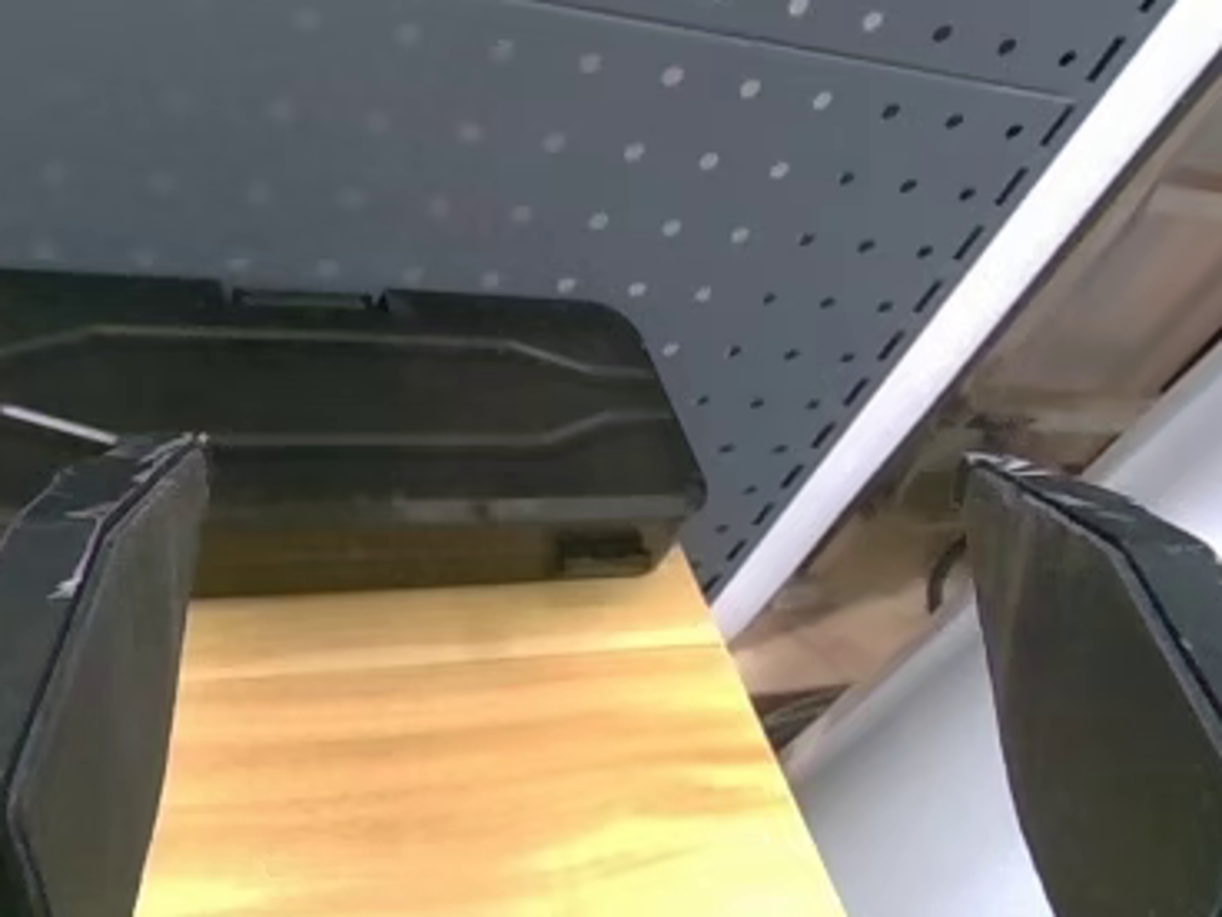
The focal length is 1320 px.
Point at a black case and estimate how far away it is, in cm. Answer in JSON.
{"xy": [283, 436], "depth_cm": 30.9}
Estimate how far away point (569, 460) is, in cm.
33.5
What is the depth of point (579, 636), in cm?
34.8
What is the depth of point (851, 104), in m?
0.357
